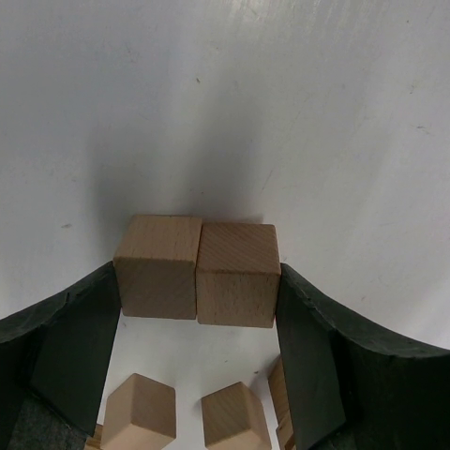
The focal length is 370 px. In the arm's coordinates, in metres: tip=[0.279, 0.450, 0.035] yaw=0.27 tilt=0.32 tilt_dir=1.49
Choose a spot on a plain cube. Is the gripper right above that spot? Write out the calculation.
Plain cube: at (157, 253)
Where the gripper would land: (198, 268)
Gap right in the image ≈ -0.016 m
Gap up in the image ≈ 0.015 m
Image right, in the arm's axes = (cos(yaw), sin(yaw)) = (cos(0.27), sin(0.27)) = (0.964, 0.267)
Image up, in the arm's axes = (-sin(yaw), cos(yaw)) = (-0.267, 0.964)
Move = gap right × image right + gap up × image up = -0.016 × (0.964, 0.267) + 0.015 × (-0.267, 0.964) = (-0.019, 0.010) m
Target = tip + move = (0.279, 0.450) + (-0.019, 0.010) = (0.260, 0.460) m
Length of the move = √((-0.019)² + 0.010²) = 0.021 m
Lined up (within 0.02 m)? 0.021 ≥ 0.02, so no
